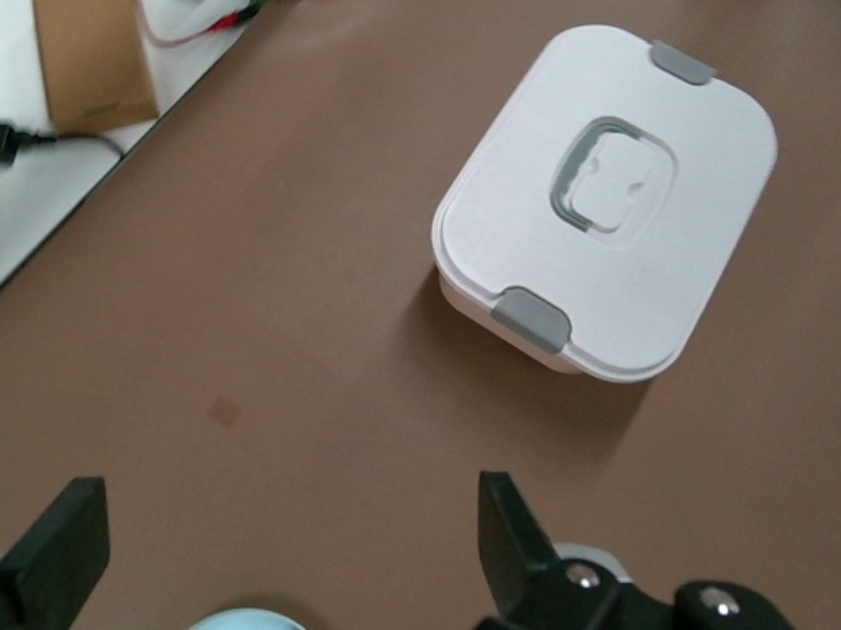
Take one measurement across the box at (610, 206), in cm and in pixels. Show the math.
Physical size ≈ 23.9 cm
Edges: (490, 130), (720, 275)
Size in pixels = √((720 - 490)² + (275 - 130)²) = 272 px
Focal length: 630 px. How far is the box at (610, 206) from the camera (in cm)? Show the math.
Depth = focal length × physical size / size in pixels = 630 × 23.9 / 272 = 55.4 cm
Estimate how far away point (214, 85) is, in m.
0.794
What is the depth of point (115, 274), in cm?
70.7
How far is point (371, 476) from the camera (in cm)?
63.1
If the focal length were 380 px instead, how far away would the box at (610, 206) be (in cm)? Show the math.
Depth = focal length × physical size / size in pixels = 380 × 23.9 / 272 = 33.4 cm
